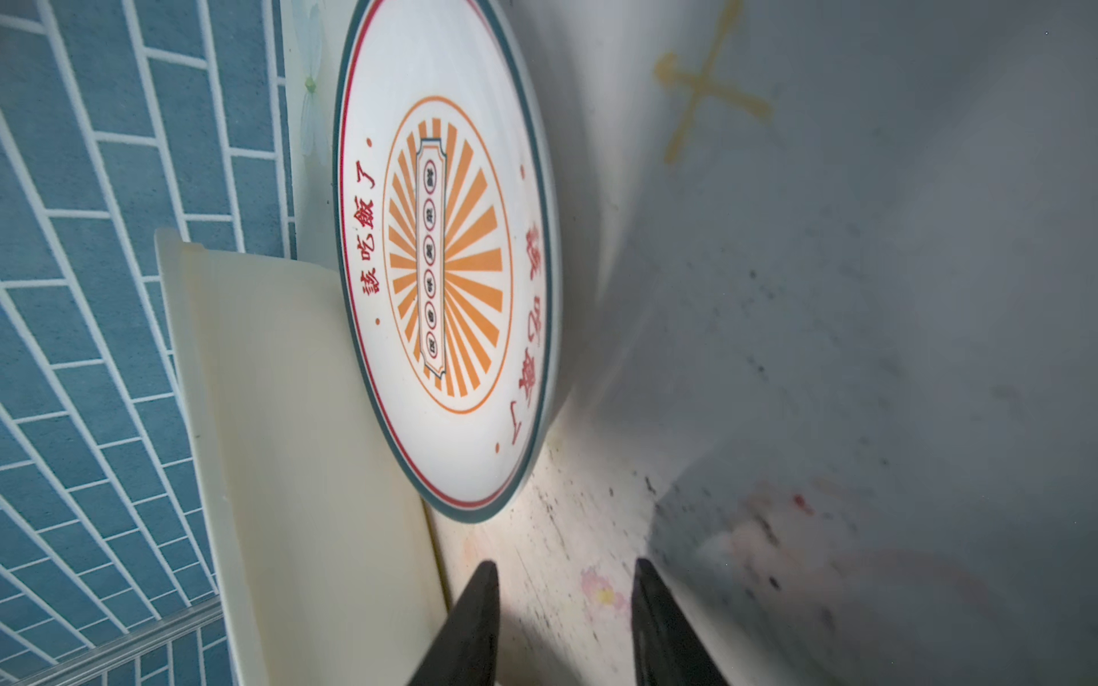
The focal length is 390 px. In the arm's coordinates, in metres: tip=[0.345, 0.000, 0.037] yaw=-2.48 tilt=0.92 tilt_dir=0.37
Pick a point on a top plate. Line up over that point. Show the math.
Top plate: pixel (448, 234)
Going straight down, the gripper lands at: (618, 538)
Gap right in the image: about -0.079 m
Gap up in the image: about 0.079 m
Image right, in the arm's axes = (cos(yaw), sin(yaw)) = (cos(-2.48), sin(-2.48)) = (-0.789, -0.614)
Image up, in the arm's axes = (-sin(yaw), cos(yaw)) = (0.614, -0.789)
Move = gap right * image right + gap up * image up = -0.079 * (-0.789, -0.614) + 0.079 * (0.614, -0.789) = (0.111, -0.014) m
Goal = tip + move = (0.345, 0.000) + (0.111, -0.014) = (0.456, -0.014) m
Distance to move = sqrt(0.111^2 + (-0.014)^2) = 0.112 m
Already lined up (within 0.02 m)? 0.112 >= 0.02, so no
